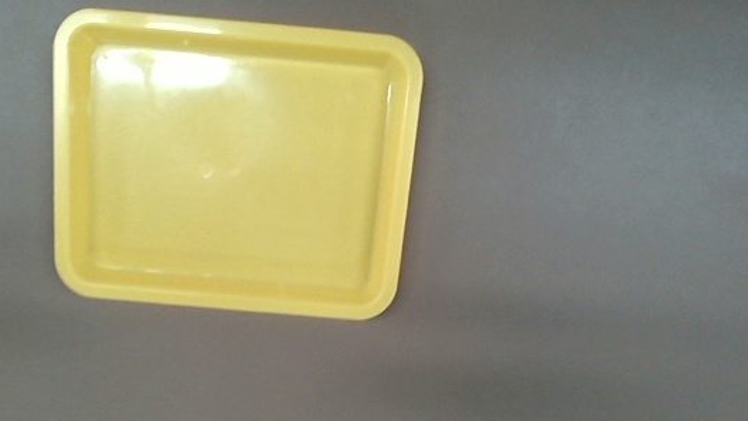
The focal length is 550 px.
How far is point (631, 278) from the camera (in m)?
0.558
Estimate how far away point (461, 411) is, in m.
0.589
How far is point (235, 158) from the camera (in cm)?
53.7
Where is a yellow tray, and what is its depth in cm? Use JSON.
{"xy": [235, 155], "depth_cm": 53.7}
